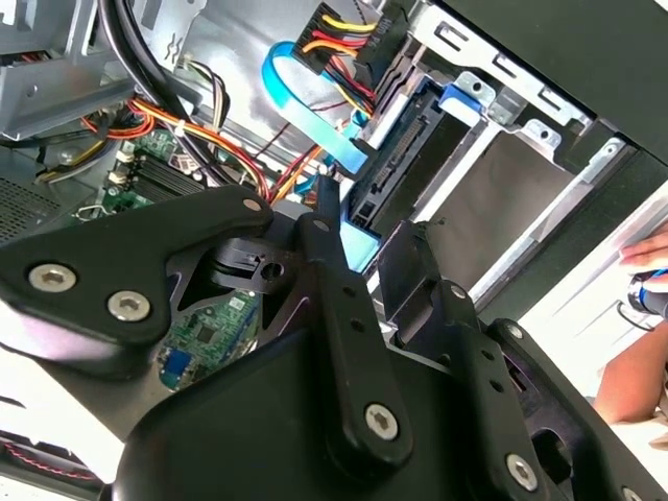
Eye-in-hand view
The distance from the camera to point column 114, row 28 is 187 mm.
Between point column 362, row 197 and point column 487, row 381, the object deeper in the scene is point column 362, row 197.
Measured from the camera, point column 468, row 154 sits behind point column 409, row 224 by 26 mm.
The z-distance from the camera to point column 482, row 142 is 177 mm.
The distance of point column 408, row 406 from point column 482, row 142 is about 135 mm.
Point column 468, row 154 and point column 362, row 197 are 51 mm apart.
